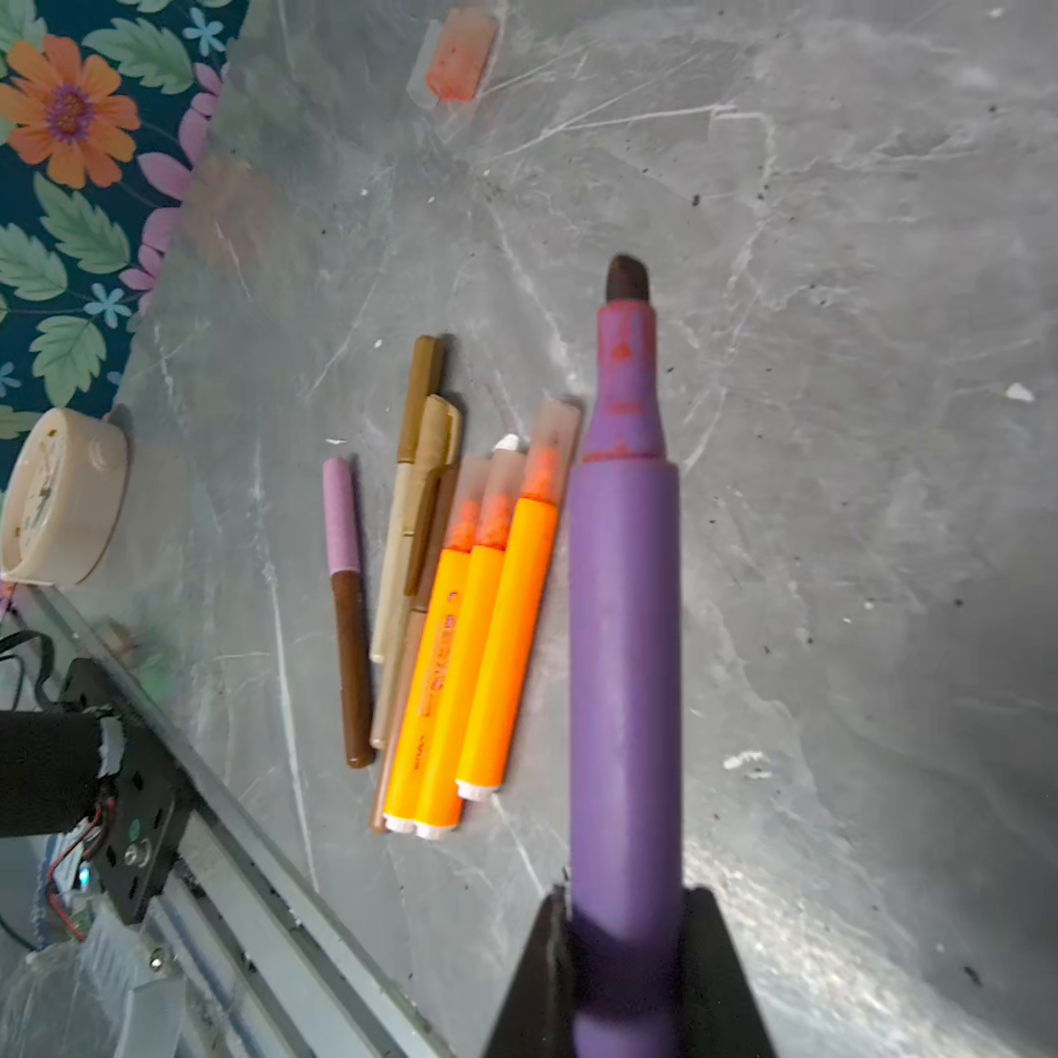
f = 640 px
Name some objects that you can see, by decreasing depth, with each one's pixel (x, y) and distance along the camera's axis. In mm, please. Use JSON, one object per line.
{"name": "brown marker", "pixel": [342, 548], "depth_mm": 292}
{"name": "gold pen", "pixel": [426, 371], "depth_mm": 279}
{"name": "gold pen", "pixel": [440, 427], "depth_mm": 271}
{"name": "orange highlighter", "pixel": [458, 502], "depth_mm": 248}
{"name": "orange marker cap", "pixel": [462, 530], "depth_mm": 245}
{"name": "orange marker cap", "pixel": [507, 467], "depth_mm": 238}
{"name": "orange marker cap", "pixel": [554, 436], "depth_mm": 230}
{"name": "orange highlighter", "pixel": [438, 811], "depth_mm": 223}
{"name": "orange highlighter", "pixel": [484, 753], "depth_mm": 216}

